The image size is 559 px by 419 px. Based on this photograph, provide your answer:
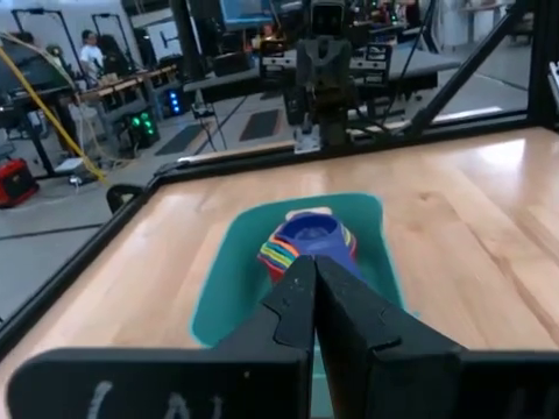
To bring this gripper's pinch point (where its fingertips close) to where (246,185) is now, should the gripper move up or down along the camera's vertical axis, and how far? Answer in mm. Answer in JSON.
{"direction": "up", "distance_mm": 63}

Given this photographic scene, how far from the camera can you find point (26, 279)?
7.295 feet

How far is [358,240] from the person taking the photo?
38.1 cm

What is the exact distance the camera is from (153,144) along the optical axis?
14.883ft

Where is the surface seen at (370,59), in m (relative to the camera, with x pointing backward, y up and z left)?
(-0.523, 0.207, -0.126)

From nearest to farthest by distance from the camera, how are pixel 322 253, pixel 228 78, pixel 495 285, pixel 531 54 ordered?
pixel 322 253, pixel 495 285, pixel 531 54, pixel 228 78

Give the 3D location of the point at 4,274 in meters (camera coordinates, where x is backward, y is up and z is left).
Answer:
(-2.332, -0.407, 1.734)

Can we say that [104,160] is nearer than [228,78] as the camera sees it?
No

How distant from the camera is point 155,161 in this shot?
3809 millimetres

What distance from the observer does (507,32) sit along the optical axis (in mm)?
617

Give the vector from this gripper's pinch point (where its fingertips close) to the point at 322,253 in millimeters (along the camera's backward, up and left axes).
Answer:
(-191, -15, -24)

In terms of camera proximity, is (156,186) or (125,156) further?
(125,156)

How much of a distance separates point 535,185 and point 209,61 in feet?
3.12

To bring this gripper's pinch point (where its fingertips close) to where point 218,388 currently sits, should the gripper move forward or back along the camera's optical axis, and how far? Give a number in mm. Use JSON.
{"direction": "back", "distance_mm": 75}

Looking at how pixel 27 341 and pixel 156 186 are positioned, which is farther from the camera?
pixel 156 186

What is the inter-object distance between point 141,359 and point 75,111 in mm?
4541

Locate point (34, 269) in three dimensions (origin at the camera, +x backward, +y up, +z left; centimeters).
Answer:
(-232.7, -37.6, 153.6)

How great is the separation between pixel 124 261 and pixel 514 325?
0.45m

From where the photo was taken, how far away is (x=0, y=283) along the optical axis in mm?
2236

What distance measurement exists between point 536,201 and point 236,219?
1.167 feet

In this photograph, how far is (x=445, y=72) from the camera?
1027 millimetres

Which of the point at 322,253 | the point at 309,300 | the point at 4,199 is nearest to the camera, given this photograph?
the point at 309,300

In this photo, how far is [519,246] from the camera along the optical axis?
37.8 cm

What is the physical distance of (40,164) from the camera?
398.3 centimetres

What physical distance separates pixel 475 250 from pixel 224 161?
21.07 inches

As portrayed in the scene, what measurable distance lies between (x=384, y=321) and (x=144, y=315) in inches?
14.61

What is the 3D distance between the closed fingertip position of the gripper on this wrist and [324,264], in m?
0.01
